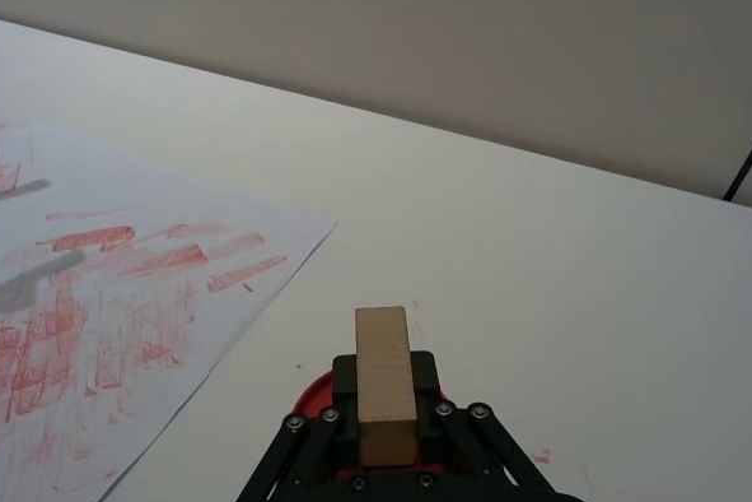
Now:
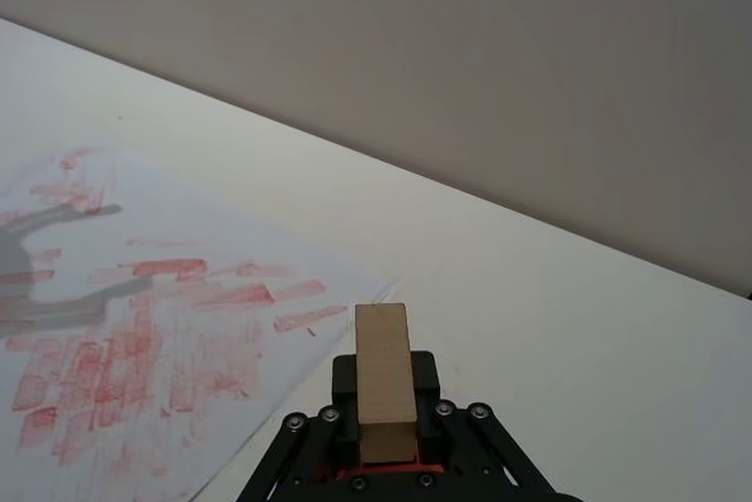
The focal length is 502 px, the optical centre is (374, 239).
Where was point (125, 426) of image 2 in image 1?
[45, 411]
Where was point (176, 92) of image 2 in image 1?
[99, 54]
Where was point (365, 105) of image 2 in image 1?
[299, 41]
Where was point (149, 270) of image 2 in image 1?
[70, 244]
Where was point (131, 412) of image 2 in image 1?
[52, 395]
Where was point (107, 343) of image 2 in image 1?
[25, 326]
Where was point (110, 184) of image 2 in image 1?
[26, 158]
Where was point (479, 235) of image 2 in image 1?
[429, 165]
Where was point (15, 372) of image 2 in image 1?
out of view
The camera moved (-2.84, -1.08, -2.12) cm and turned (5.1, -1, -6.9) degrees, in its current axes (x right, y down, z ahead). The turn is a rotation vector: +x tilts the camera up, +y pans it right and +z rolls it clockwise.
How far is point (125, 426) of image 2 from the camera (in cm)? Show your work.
Same point in image 1: (45, 411)
Lens distortion: small
With the camera's turn undone = (45, 411) rotated by (-5.1, 1, 6.9) degrees = (26, 418)
Parallax in x = 26 - 125 = -99 px
Pixels from centre = 26 - 374 = -348 px
Depth = (focal length * move right - pixels from centre * move ahead) / parallax = (502 * (-2.84) - (-348) * (-2.12)) / (-99) = (-1425.68 - 737.76) / (-99) = -2163.44 / (-99) = 21.9 cm
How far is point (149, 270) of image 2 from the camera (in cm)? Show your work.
Same point in image 1: (70, 244)
Lens distortion: small
With the camera's turn undone = (70, 244) rotated by (-5.1, 1, 6.9) degrees = (80, 253)
Parallax in x = 80 - 149 = -69 px
Pixels from centre = 80 - 374 = -294 px
Depth = (focal length * move right - pixels from centre * move ahead) / parallax = (502 * (-2.84) - (-294) * (-2.12)) / (-69) = (-1425.68 - 623.28) / (-69) = -2048.96 / (-69) = 29.7 cm
